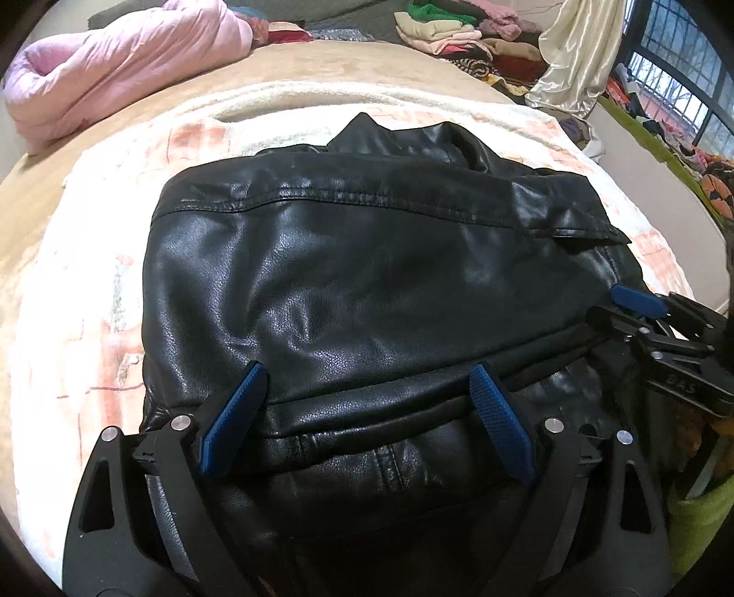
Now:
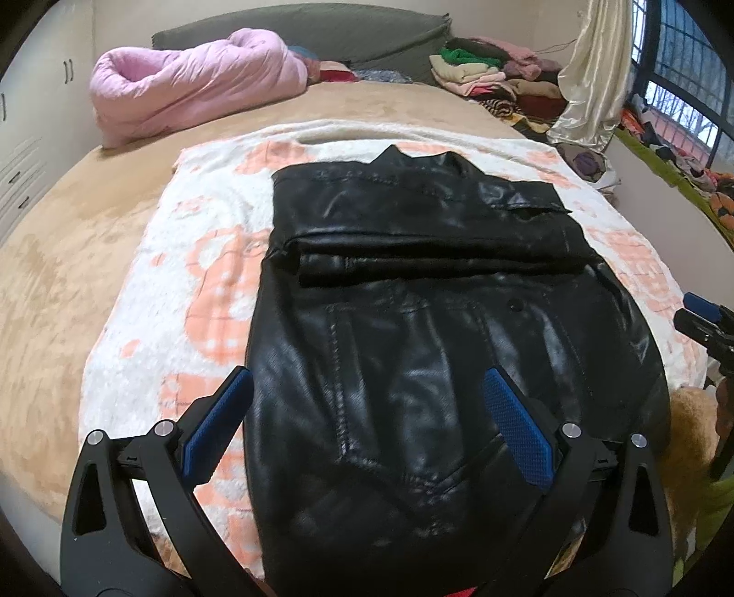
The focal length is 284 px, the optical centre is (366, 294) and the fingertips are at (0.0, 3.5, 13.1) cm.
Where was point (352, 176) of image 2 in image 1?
[292, 196]
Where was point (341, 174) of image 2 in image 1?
[269, 190]
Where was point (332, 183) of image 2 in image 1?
[252, 220]
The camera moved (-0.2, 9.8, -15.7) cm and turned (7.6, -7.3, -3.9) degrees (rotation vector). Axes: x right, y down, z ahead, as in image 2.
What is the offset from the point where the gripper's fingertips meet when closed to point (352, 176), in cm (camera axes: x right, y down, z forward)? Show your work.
Match in image 1: (292, 196)
Lens distortion: small
Corrected for the turn = (292, 196) rotated by (-7.6, 7.3, 3.9) degrees = (337, 235)
Shift in y = 235 - 176 = 59 px
Pixels from centre = 235 - 294 = -59 px
Depth = (focal length · move down - pixels from centre · move ahead) / shift = (284 · 9.8 - (-59) · (-15.7)) / 59 = (2783.2 - 926.3) / 59 = 1856.9 / 59 = 31.5 cm
Right of the camera ≈ -1.6 cm
Down from the camera ≈ -13.8 cm
From the fingertips = (right, down, depth) - fingertips = (-1.6, -13.8, 31.5) - (0.0, 3.5, 13.1) = (-1.6, -17.3, 18.4) cm
If I closed now, would that point be between the fingertips? no
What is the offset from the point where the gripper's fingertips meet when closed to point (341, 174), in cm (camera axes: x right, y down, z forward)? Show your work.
Match in image 1: (269, 190)
Lens distortion: small
Corrected for the turn = (269, 190) rotated by (-7.6, 7.3, 3.9) degrees = (316, 229)
Shift in y = 229 - 174 = 55 px
Pixels from centre = 229 - 294 = -65 px
Depth = (focal length · move down - pixels from centre · move ahead) / shift = (284 · 9.8 - (-65) · (-15.7)) / 55 = (2783.2 - 1020.5) / 55 = 1762.7 / 55 = 32.0 cm
Right of the camera ≈ -3.0 cm
Down from the camera ≈ -14.4 cm
From the fingertips = (right, down, depth) - fingertips = (-3.0, -14.4, 32.0) - (0.0, 3.5, 13.1) = (-3.0, -17.9, 18.9) cm
If I closed now, would that point be between the fingertips? no
